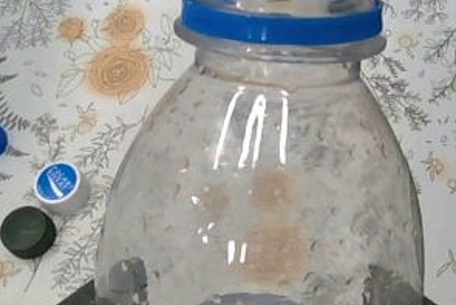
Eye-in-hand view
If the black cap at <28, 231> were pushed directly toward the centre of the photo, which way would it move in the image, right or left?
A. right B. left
A. right
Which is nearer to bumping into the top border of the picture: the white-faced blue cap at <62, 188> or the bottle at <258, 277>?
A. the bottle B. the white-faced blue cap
B. the white-faced blue cap
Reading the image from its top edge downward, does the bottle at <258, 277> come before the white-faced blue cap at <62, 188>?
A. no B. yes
A. no
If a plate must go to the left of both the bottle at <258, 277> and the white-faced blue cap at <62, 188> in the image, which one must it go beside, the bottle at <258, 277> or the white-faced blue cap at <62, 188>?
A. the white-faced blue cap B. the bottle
A. the white-faced blue cap
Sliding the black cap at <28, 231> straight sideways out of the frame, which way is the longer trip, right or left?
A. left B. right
B. right
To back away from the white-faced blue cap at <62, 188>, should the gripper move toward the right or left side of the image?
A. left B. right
B. right
